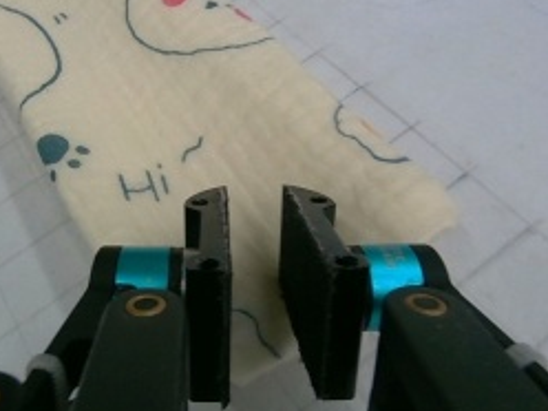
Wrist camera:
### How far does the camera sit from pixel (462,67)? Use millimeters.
I'd say 149 millimeters.

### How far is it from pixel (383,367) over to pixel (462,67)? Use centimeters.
Roughly 10.9 centimeters in a straight line.

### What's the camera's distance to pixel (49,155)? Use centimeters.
Looks like 13.4 centimeters.

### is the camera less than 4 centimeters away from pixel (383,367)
No.

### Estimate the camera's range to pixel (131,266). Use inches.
About 3.0 inches.

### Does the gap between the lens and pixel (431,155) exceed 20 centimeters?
No.

